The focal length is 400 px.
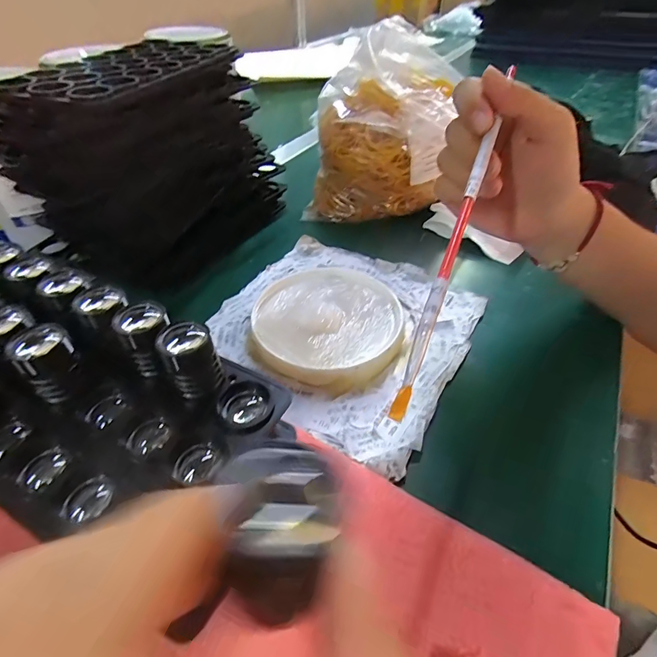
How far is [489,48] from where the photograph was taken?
3.781 feet

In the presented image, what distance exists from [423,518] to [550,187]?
216mm

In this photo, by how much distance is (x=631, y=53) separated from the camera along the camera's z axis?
98.9cm

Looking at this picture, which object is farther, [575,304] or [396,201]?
[396,201]

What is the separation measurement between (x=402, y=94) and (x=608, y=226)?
21.5 cm

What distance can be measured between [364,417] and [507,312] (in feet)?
0.600

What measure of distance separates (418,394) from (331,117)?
29.7cm

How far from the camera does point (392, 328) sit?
0.315 metres

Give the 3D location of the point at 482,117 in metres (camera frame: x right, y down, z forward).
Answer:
(0.084, -0.115, 0.219)

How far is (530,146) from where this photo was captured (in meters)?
0.239

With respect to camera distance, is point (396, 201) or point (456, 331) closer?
point (456, 331)

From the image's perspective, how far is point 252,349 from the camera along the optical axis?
12.47 inches

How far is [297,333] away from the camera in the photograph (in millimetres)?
311

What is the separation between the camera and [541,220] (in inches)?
10.74

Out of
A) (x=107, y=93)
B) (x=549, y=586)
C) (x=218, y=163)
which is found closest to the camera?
(x=549, y=586)

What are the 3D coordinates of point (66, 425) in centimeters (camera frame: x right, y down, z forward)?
(-11.7, 4.3, 18.0)

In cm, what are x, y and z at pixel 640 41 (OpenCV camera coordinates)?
(75.8, -69.7, 97.9)

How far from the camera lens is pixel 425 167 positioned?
41.6 cm

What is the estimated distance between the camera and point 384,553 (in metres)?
0.206

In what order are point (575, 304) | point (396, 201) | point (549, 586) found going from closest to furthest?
1. point (549, 586)
2. point (575, 304)
3. point (396, 201)

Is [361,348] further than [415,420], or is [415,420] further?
[361,348]

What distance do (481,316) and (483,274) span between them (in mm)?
75

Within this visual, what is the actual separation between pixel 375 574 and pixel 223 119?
380 millimetres
